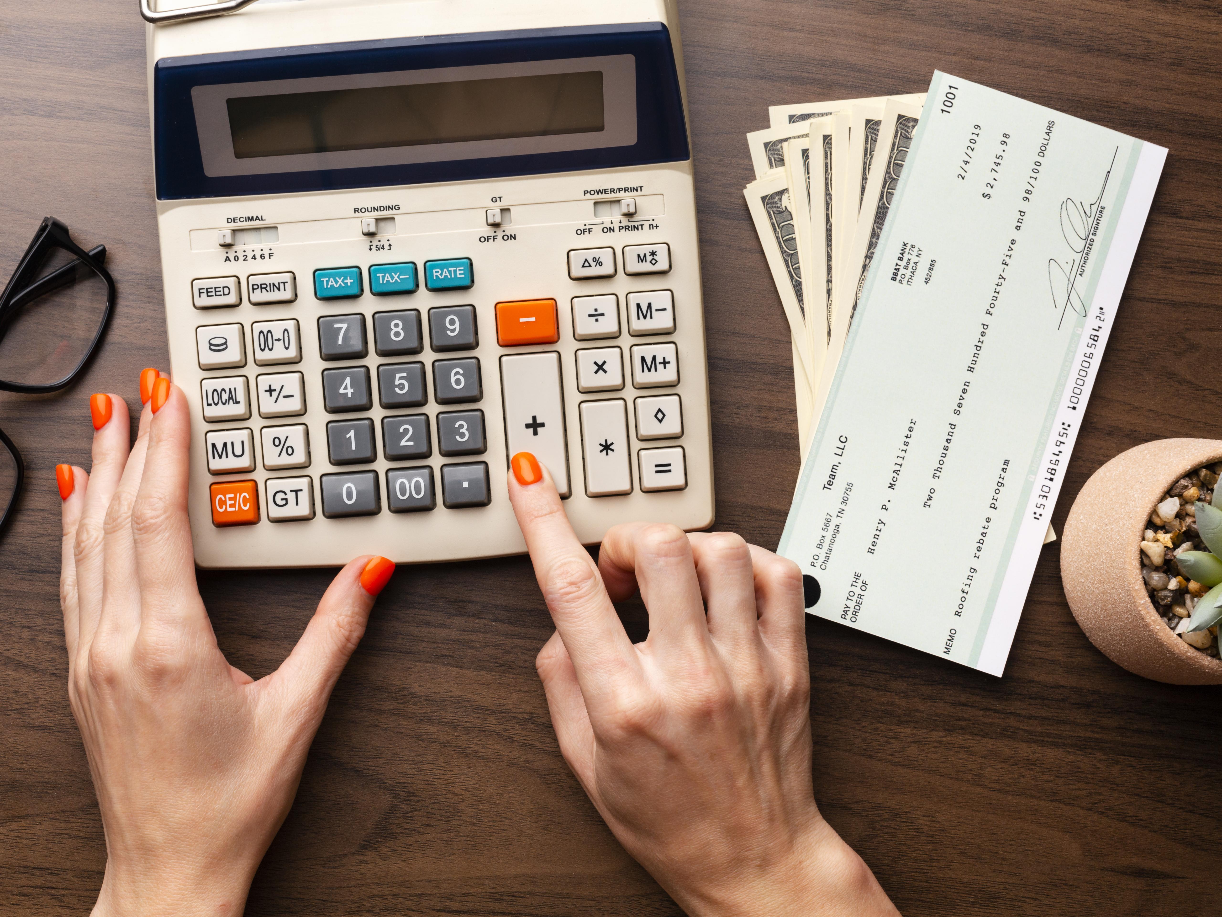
The bank check is at a depth of 358 millimeters.
